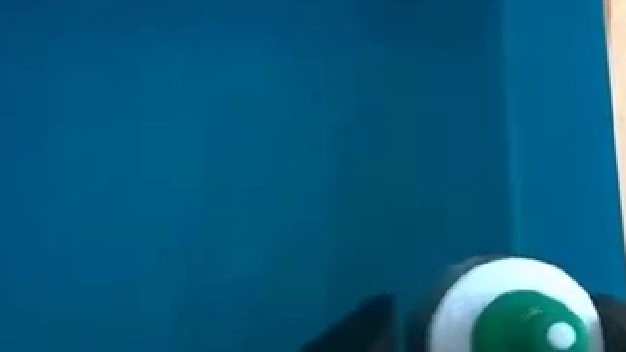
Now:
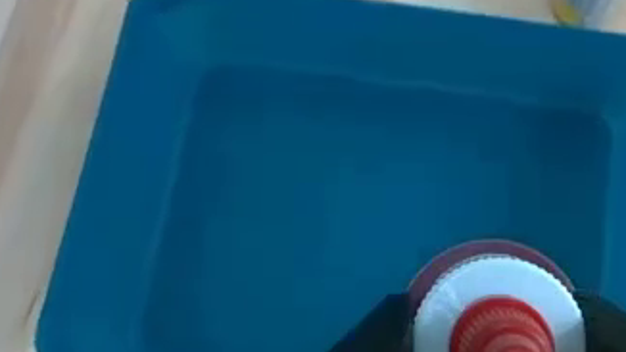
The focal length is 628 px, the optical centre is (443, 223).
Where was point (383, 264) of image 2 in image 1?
[143, 220]
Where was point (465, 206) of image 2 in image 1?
[276, 109]
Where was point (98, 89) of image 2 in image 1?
out of view
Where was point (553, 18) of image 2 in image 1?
out of view
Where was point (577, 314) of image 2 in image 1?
on the gripper
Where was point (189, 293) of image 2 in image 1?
out of view
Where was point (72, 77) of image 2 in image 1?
out of view
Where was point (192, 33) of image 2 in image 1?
out of view
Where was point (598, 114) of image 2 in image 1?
out of view
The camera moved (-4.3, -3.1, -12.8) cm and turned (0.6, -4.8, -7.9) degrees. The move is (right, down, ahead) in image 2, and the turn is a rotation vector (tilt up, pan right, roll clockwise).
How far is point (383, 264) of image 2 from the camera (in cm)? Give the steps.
Match in image 1: (143, 220)
Lens distortion: small
Without the rotation = (143, 220) rotated by (-0.6, 4.8, 7.9) degrees = (208, 190)
Shift in x = 208 - 383 = -175 px
Pixels from centre = 208 - 443 = -235 px
Depth = (focal length * move right - pixels from centre * move ahead) / shift = (628 * (-4.3) - (-235) * (-12.8)) / (-175) = (-2700.4 - 3008) / (-175) = -5708.4 / (-175) = 32.6 cm
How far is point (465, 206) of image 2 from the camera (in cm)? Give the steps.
Match in image 1: (276, 109)
Lens distortion: small
Without the rotation = (276, 109) rotated by (-0.6, 4.8, 7.9) degrees = (348, 100)
Shift in x = 348 - 465 = -117 px
Pixels from centre = 348 - 443 = -95 px
Depth = (focal length * move right - pixels from centre * move ahead) / shift = (628 * (-4.3) - (-95) * (-12.8)) / (-117) = (-2700.4 - 1216) / (-117) = -3916.4 / (-117) = 33.5 cm
